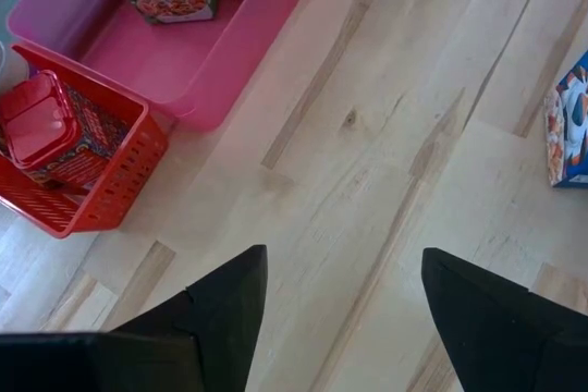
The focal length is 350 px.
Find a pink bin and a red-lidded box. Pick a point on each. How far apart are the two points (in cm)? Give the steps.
Pink bin: at (185, 63), depth ≈ 32.9 cm
Red-lidded box: at (64, 135), depth ≈ 22.7 cm
Difference across the image ≈ 9.5 cm
Depth difference = 32.9 - 22.7 = 10.2 cm
Straight-line distance = √(difference across the image² + depth difference²) = √(9.5² + 10.2²) = 13.9 cm
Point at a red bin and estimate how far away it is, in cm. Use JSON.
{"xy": [62, 208], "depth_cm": 28.1}
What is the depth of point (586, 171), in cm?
21.9
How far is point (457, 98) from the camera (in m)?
0.28
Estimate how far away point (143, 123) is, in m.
0.26
